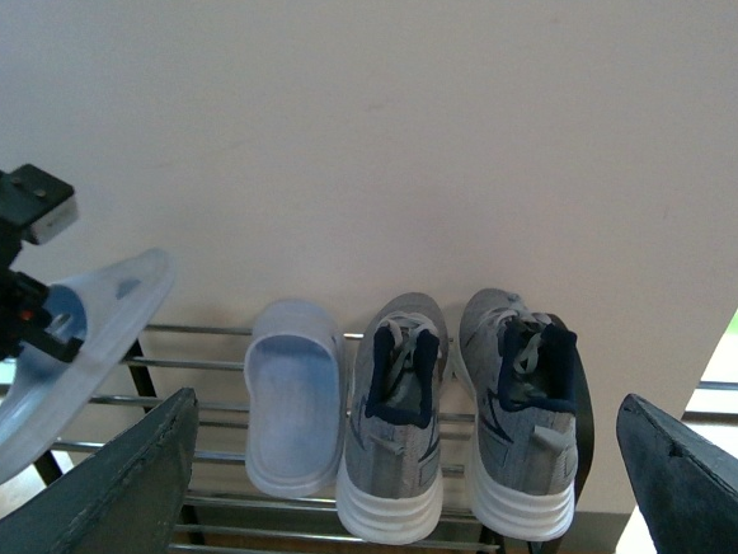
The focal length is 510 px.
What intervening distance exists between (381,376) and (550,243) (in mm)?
258

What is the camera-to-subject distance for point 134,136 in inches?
19.69

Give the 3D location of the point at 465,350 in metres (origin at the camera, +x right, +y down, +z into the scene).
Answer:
(0.094, 0.071, 0.492)

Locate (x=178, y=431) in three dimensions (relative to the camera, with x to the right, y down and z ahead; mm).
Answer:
(-34, 27, 88)

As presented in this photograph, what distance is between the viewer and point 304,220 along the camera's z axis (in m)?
0.535

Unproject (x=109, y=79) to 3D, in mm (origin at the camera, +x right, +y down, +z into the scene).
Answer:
(-242, -184, 473)

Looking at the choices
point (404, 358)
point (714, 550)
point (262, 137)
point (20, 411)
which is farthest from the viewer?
point (262, 137)

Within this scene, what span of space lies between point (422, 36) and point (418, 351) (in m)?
0.272

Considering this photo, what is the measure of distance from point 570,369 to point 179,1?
1.449ft

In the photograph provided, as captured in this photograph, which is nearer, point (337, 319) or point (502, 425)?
point (502, 425)

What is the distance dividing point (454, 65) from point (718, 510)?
0.443 m

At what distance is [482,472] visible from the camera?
1.254ft

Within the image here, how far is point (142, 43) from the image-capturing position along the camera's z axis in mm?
457

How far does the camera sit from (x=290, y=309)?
1.820ft

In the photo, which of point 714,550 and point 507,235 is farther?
point 507,235

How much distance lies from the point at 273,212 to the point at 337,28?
18.8 centimetres

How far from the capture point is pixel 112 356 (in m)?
0.347

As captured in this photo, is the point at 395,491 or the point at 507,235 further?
the point at 507,235

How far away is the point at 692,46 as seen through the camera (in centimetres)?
43.9

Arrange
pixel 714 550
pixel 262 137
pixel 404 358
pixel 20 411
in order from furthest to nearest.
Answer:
pixel 262 137 → pixel 404 358 → pixel 20 411 → pixel 714 550

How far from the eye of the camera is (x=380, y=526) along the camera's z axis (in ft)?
1.206

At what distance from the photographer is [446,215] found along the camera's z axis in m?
0.525

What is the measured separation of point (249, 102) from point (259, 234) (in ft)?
0.445
